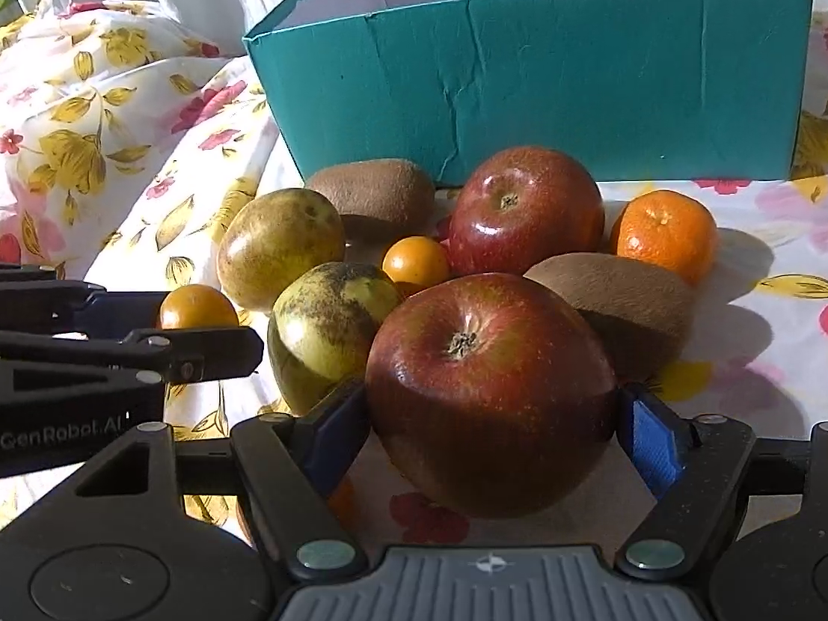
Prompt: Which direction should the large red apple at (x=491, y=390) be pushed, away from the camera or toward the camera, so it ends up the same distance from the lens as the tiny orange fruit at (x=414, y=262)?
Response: Away from the camera

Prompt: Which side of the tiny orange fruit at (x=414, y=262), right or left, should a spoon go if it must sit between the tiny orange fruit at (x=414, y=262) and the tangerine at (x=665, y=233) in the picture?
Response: Right

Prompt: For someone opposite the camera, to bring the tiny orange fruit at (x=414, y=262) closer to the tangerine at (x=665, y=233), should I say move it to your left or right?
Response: Left

